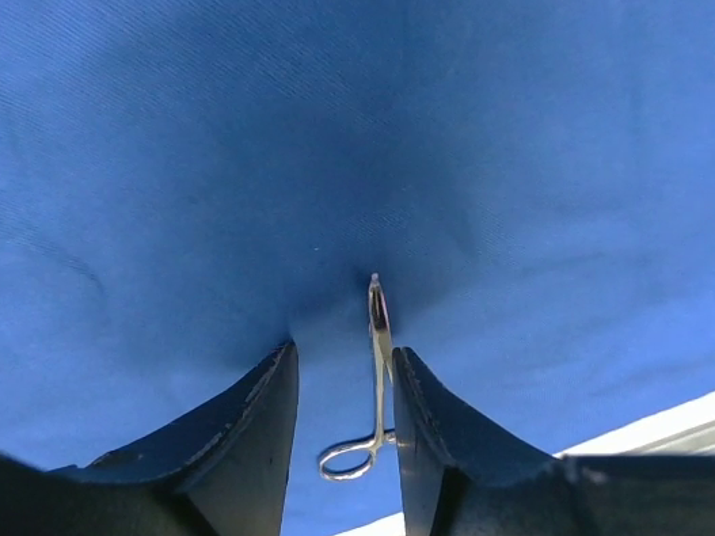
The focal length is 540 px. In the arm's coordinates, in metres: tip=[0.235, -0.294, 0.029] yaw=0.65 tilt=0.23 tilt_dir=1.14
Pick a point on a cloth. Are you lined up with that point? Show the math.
Cloth: pixel (187, 151)
Where the gripper would land: (344, 343)
Error right in the picture ≈ -0.028 m
Error up in the picture ≈ 0.065 m
Picture right, in the arm's axes = (cos(yaw), sin(yaw)) = (cos(0.65), sin(0.65)) = (0.796, 0.605)
Picture up, in the arm's axes = (-sin(yaw), cos(yaw)) = (-0.605, 0.796)
Move = error right · picture right + error up · picture up = -0.028 · (0.796, 0.605) + 0.065 · (-0.605, 0.796) = (-0.062, 0.035) m
New position = tip + move = (0.235, -0.294) + (-0.062, 0.035) = (0.173, -0.259) m
Length of the move = √((-0.062)² + 0.035²) = 0.071 m
Lined up (within 0.02 m)? 0.071 ≥ 0.02, so no
